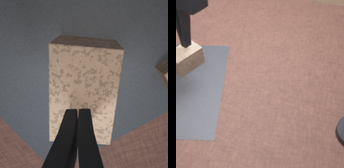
[request] Depth reading at the spot at (11, 25), in centimeters? Number only.
[reply] 18.0
[request] farther from camera: the spot at (126, 13) or the box at pixel (84, 81)?
[reply] spot at (126, 13)
[request] In this picture, how far from the camera is the spot at (16, 12), in centimeters? Number only.
[reply] 17.6
[request] The spot at (44, 145) and the spot at (14, 51): which of them is farther from the lens?
[reply] spot at (44, 145)
[request] Is the spot at (34, 102) less than 34 centimeters from the camera? Write 1 for yes and 0 for no.
[reply] 1
[request] How far would I have to move to get from the spot at (16, 12) to the box at pixel (84, 81) in a straight line, in centimeters? Number only.
[reply] 9.9
[request] what depth is the spot at (15, 53) at
(Unit: centimeters) Number only.
[reply] 19.0
